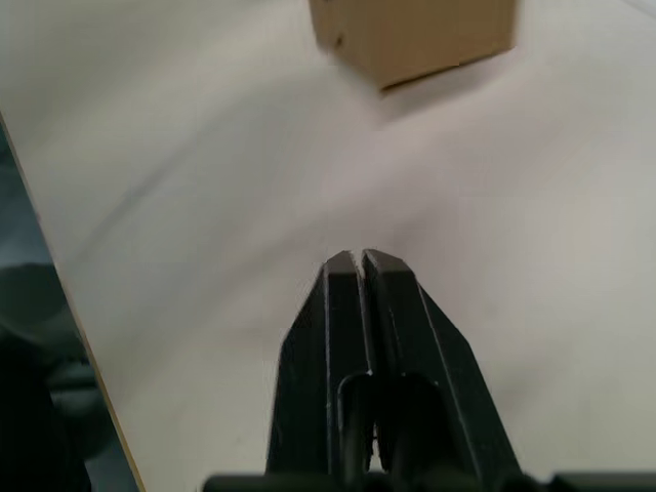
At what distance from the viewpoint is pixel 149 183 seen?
0.22 metres

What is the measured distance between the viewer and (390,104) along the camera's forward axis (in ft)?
0.73

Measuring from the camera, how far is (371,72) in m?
0.20

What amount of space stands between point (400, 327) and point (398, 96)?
189 mm

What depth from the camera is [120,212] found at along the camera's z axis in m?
0.22

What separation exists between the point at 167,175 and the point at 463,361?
203mm

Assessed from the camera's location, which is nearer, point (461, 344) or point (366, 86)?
point (461, 344)

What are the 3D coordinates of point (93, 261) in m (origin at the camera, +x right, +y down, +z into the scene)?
(-0.121, 0.009, 0.208)

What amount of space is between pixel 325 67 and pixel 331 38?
1.9 centimetres

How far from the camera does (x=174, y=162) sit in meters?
0.23

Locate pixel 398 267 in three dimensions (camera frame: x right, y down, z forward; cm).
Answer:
(1.4, 0.4, 8.1)

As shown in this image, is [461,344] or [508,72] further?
[508,72]

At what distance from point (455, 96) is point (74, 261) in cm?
22.4

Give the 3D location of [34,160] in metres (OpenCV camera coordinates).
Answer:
(-0.183, -0.053, 0.249)

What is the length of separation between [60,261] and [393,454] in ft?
0.70

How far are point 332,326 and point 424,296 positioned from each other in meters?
0.02

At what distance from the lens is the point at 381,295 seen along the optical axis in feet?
0.24

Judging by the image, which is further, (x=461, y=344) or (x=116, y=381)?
(x=116, y=381)

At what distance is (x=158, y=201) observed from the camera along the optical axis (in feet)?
0.71

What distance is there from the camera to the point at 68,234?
0.22 metres

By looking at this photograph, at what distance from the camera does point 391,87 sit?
0.752 feet
